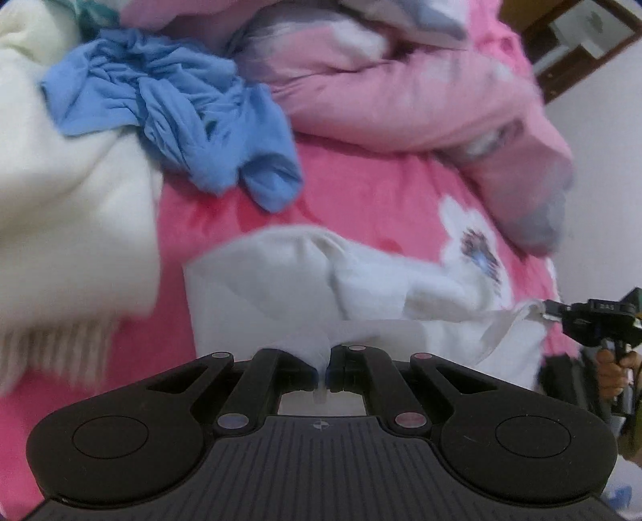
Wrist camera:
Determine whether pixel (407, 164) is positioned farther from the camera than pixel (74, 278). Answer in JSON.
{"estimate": true}
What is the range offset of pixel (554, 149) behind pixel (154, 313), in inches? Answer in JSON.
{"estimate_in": 8}
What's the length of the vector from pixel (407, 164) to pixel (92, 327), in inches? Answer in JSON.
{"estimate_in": 18}
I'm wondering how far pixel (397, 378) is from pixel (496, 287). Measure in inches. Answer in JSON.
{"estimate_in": 20}
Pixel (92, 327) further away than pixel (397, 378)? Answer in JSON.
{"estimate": true}
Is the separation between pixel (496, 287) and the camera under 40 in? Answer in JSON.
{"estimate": true}
